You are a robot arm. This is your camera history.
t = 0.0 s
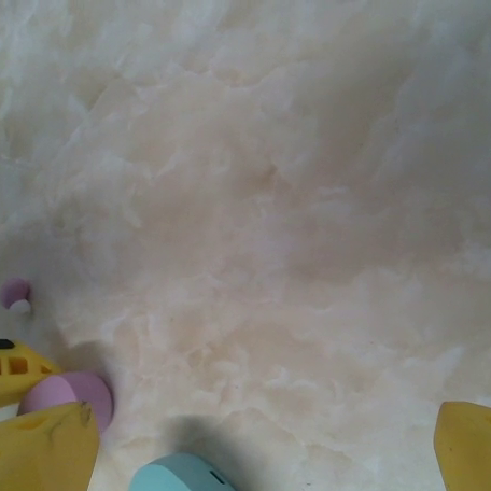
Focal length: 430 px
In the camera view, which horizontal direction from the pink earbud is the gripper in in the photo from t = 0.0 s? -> Right
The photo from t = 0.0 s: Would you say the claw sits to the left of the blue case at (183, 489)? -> No
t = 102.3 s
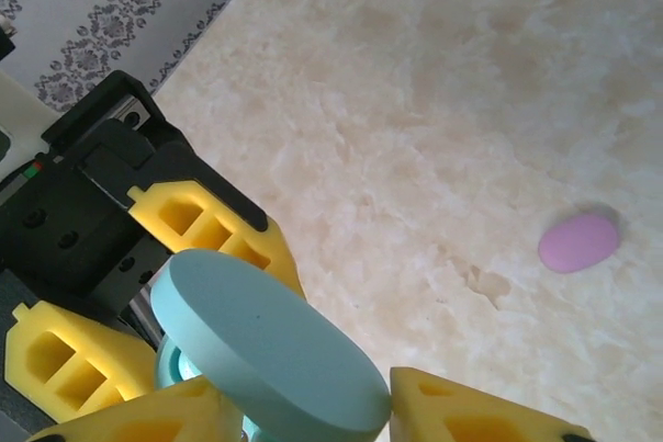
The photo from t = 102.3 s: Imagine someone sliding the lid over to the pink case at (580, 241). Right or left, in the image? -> Right
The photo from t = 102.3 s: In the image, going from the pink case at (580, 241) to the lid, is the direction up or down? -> Down
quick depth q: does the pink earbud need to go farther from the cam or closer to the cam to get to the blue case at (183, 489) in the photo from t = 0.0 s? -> Closer
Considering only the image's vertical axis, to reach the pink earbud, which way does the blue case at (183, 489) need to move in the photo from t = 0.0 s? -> Up
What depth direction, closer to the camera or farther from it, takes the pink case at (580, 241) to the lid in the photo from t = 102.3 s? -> Closer
